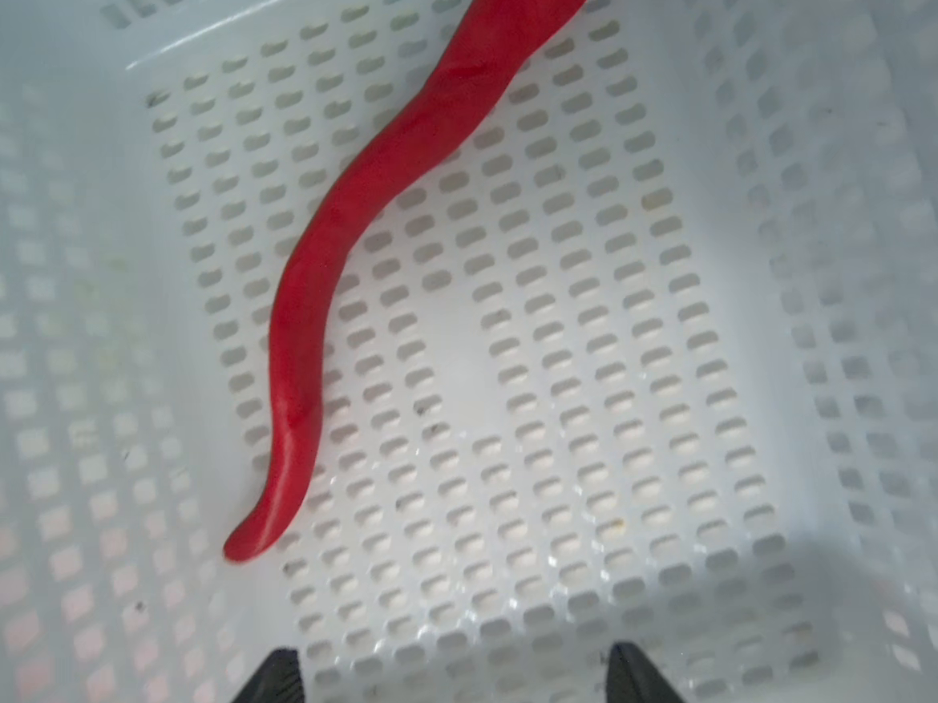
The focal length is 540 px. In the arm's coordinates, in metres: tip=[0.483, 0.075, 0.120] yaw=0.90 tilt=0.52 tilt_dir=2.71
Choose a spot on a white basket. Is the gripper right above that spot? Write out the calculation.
White basket: at (762, 365)
Going straight down, the gripper lands at: (478, 527)
Error right in the image ≈ 0.094 m
Error up in the image ≈ 0.053 m
Image right, in the arm's axes = (cos(yaw), sin(yaw)) = (cos(0.90), sin(0.90)) = (0.622, 0.783)
Image up, in the arm's axes = (-sin(yaw), cos(yaw)) = (-0.783, 0.622)
Move = error right × image right + error up × image up = 0.094 × (0.622, 0.783) + 0.053 × (-0.783, 0.622) = (0.017, 0.107) m
Goal = tip + move = (0.483, 0.075) + (0.017, 0.107) = (0.500, 0.182) m
Distance to move = √(0.017² + 0.107²) = 0.108 m
Lined up (within 0.02 m)? 0.108 ≥ 0.02, so no
